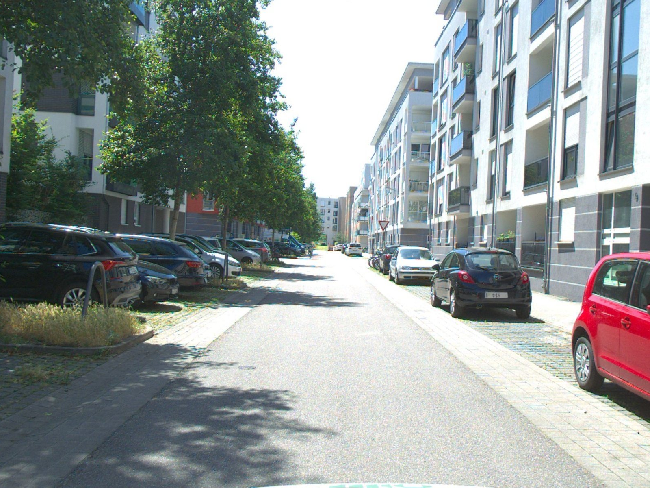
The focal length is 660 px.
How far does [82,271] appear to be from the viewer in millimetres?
11170

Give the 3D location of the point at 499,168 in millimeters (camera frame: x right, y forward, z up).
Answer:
(7812, 29157, 3222)

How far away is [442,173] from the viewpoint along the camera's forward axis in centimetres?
4334

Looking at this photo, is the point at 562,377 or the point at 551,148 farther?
the point at 551,148

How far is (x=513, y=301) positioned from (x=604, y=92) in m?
7.95

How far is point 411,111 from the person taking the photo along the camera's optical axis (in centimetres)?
6675

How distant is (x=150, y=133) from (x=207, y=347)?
45.9 feet

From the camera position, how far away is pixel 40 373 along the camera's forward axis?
7.11 metres

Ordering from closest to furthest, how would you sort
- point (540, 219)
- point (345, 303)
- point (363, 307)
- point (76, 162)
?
1. point (363, 307)
2. point (345, 303)
3. point (540, 219)
4. point (76, 162)

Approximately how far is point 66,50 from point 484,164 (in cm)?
2588

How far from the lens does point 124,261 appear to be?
38.1 ft

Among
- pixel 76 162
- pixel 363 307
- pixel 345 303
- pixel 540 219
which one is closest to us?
pixel 363 307

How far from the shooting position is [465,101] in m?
34.9

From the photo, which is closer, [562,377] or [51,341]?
[562,377]

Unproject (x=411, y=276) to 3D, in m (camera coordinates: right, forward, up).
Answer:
(3.32, 25.07, -1.20)

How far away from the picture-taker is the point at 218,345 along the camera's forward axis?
31.0 ft

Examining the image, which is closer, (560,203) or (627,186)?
(627,186)

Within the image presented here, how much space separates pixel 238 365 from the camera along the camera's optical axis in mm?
8163

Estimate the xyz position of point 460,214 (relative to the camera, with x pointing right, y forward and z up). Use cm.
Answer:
(769, 3713, 158)

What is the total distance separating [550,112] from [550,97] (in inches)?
21.5

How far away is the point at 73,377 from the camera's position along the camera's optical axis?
7012 millimetres

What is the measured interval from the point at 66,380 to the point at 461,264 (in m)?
9.07

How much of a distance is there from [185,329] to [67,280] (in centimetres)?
216
